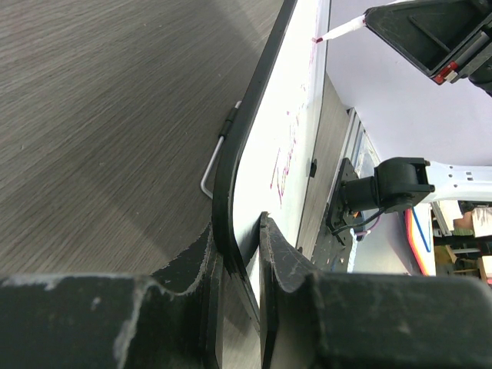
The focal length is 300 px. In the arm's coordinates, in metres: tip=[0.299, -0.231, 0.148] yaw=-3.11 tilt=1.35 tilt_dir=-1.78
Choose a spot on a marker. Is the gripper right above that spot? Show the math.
Marker: pixel (357, 23)
Where the gripper would land: (116, 252)
Gap right in the picture ≈ 0.116 m
Gap up in the picture ≈ 0.203 m
Picture right, in the arm's axes = (cos(yaw), sin(yaw)) = (cos(-3.11), sin(-3.11)) = (-1.000, -0.032)
Picture up, in the arm's axes = (-sin(yaw), cos(yaw)) = (0.032, -1.000)
Move = gap right * picture right + gap up * picture up = 0.116 * (-1.000, -0.032) + 0.203 * (0.032, -1.000) = (-0.110, -0.207) m
Target = tip + move = (0.299, -0.231) + (-0.110, -0.207) = (0.189, -0.438) m
Distance to move = sqrt((-0.110)^2 + (-0.207)^2) = 0.234 m
Lined up (within 0.02 m)? 0.234 >= 0.02, so no
